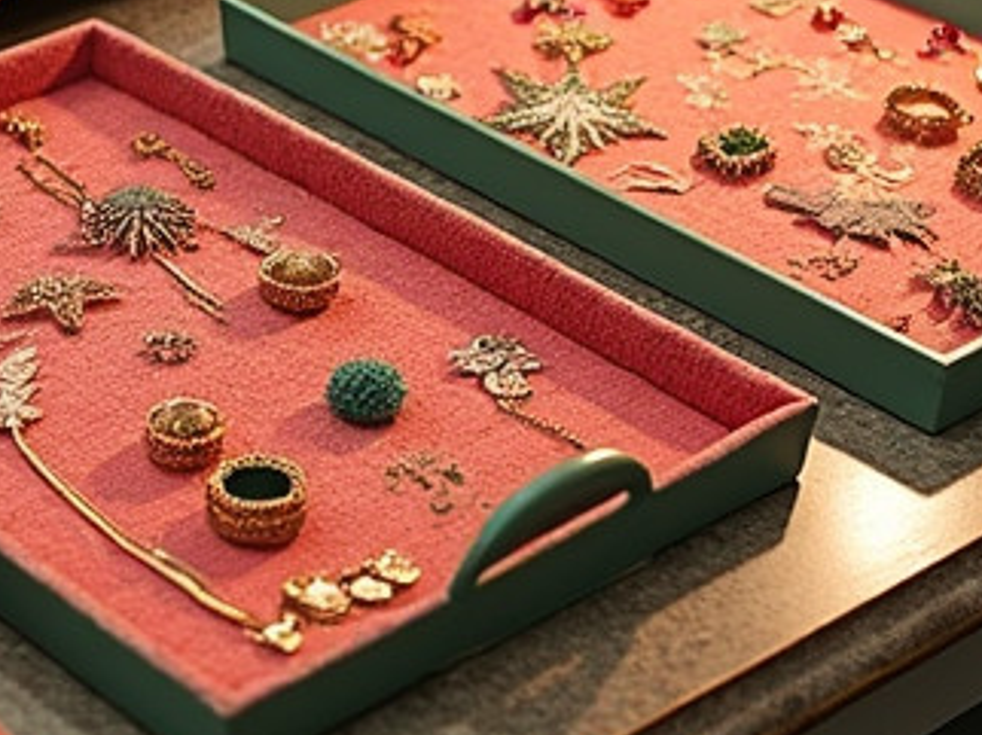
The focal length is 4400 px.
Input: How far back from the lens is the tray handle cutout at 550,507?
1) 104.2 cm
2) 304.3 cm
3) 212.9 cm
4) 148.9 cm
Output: 1
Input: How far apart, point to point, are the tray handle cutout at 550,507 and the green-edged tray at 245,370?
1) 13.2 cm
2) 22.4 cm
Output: 1
